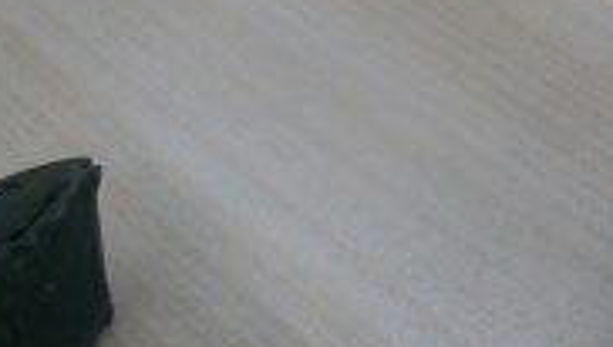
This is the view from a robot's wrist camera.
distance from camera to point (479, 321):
10 centimetres
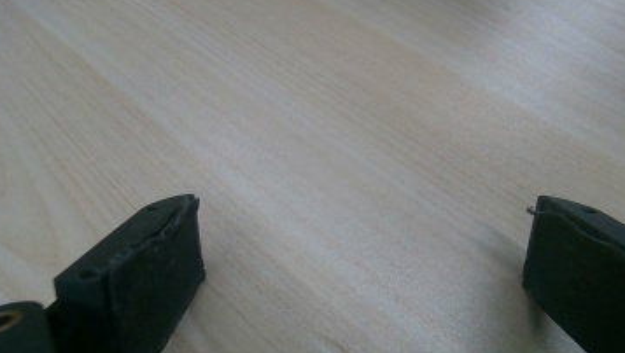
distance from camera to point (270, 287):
10 centimetres
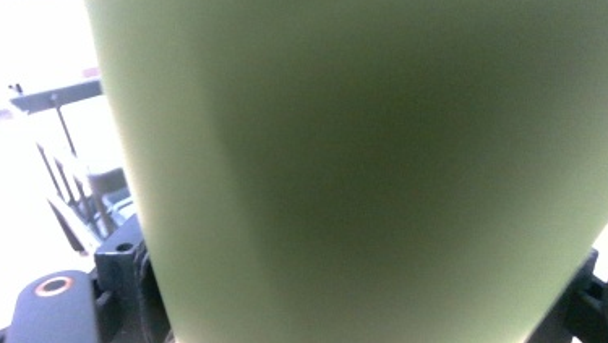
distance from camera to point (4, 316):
18 centimetres
